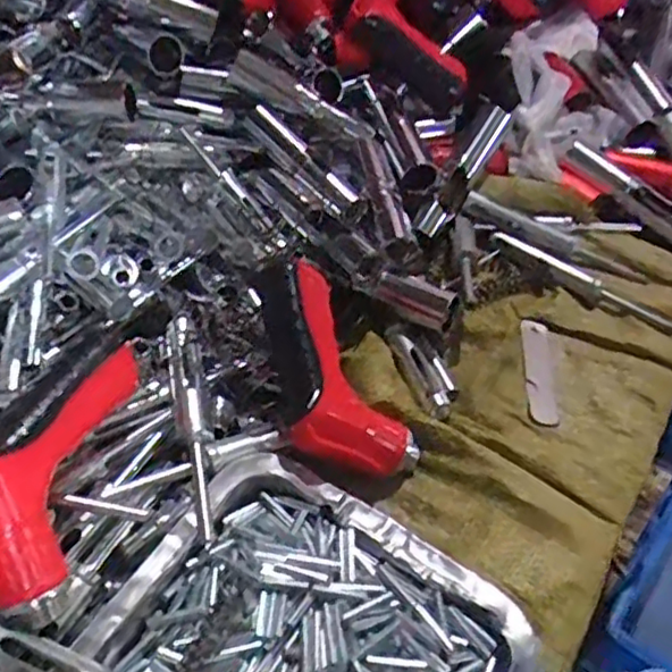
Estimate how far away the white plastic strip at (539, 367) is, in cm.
45.9
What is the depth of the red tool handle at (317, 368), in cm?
39.1
